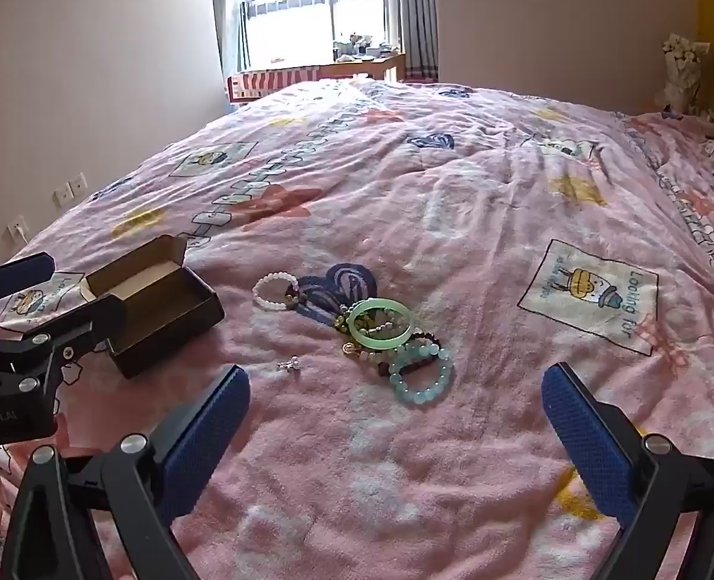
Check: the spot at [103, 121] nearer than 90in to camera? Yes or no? yes
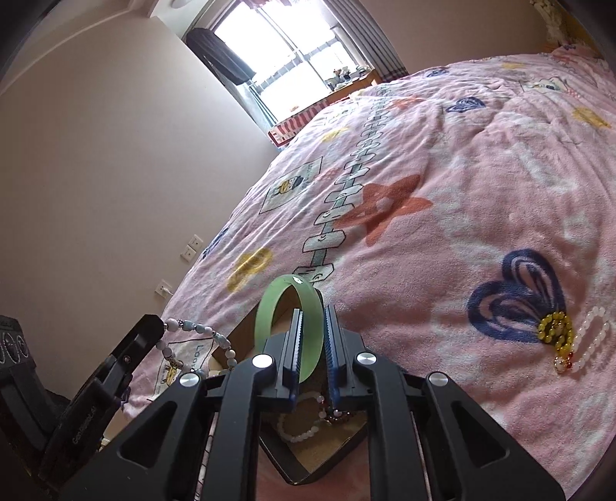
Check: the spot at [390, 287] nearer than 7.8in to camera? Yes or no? no
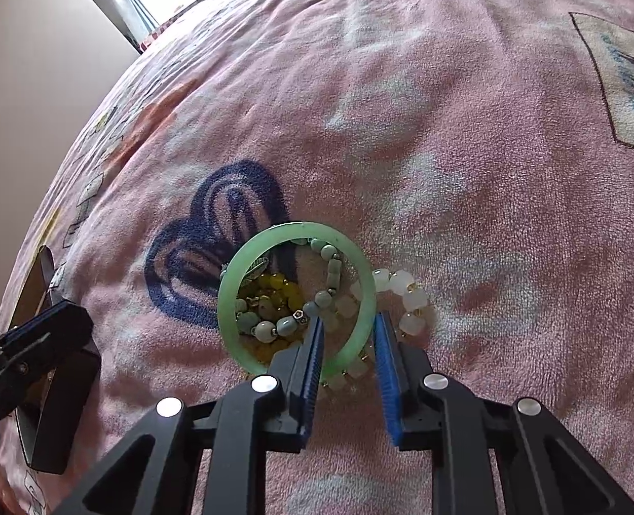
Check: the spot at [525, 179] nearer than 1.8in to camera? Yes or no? no
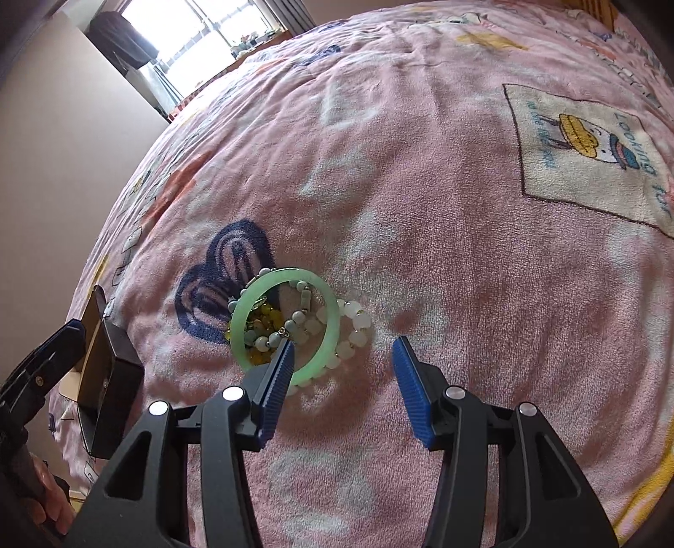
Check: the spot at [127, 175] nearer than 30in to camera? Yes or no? no
